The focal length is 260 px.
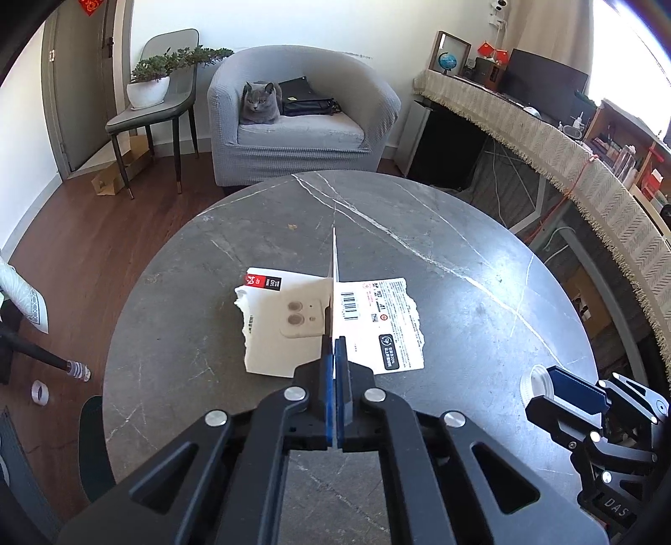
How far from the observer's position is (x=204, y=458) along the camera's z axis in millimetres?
48

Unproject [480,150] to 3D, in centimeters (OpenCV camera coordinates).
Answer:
(92.2, -79.8, 127.6)

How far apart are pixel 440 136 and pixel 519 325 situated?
4.540ft

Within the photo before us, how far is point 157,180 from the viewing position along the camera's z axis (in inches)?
42.58

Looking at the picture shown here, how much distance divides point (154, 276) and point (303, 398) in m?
0.16

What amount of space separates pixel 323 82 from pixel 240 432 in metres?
1.36

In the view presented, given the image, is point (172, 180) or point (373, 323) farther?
point (172, 180)

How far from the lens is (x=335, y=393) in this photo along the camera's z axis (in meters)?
0.08

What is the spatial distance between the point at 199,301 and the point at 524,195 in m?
1.51

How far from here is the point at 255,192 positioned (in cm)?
24.7

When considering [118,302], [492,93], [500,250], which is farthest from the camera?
[492,93]

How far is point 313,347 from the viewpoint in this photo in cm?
13.8

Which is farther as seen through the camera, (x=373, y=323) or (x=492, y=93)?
(x=492, y=93)

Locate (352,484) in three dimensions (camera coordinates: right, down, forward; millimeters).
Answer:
(10, 112, 106)

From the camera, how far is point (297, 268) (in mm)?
194

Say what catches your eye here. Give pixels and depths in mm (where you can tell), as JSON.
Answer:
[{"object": "chair", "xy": [154, 108], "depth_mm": 731}, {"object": "grey armchair", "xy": [302, 138], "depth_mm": 825}, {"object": "potted plant", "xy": [148, 84]}, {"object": "grey cat", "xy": [261, 102], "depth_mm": 683}, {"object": "black bag", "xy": [305, 99], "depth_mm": 900}, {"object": "cap", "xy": [534, 380], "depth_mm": 112}]

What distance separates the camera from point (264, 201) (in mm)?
240

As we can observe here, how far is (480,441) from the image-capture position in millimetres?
52
